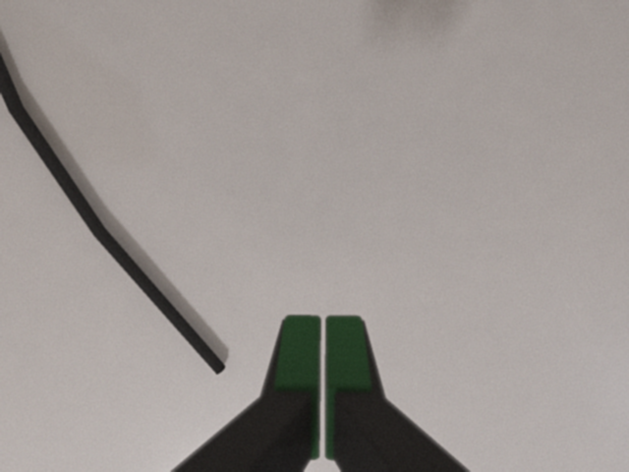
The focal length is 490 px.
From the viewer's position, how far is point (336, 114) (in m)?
0.14

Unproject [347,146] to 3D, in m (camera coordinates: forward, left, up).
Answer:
(0.146, -0.010, 0.027)

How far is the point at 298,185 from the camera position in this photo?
0.15 m

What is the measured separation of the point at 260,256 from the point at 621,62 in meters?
0.12

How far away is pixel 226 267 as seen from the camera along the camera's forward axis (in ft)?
0.52

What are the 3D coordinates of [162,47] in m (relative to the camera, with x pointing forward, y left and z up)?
(0.138, 0.043, 0.053)

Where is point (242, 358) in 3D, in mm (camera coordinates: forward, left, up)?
(171, 25, -42)

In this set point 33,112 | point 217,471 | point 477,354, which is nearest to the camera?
point 217,471

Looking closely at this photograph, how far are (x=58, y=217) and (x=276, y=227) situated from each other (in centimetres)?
6.9

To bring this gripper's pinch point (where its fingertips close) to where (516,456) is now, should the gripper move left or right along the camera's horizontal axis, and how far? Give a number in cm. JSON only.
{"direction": "right", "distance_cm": 7.3}

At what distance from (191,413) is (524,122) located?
0.486ft

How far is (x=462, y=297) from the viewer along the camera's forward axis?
162 millimetres

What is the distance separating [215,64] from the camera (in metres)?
0.14

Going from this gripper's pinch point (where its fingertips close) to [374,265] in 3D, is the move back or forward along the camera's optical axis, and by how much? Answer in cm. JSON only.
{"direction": "forward", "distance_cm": 3.6}

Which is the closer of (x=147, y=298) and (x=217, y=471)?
(x=217, y=471)

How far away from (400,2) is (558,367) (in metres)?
0.13

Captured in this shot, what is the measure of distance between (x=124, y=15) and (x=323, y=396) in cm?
13.6

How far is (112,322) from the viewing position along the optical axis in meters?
0.17

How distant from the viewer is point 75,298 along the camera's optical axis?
0.16 meters

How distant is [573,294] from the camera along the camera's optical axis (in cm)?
16.1

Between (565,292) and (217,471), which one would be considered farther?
(565,292)

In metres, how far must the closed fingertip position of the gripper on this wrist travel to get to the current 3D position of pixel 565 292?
0.09

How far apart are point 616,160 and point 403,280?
7.2 centimetres

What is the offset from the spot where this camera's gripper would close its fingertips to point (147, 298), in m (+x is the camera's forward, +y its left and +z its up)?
(0.042, 0.058, 0.007)

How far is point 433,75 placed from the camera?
139mm

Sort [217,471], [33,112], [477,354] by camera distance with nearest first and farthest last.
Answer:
[217,471] → [33,112] → [477,354]
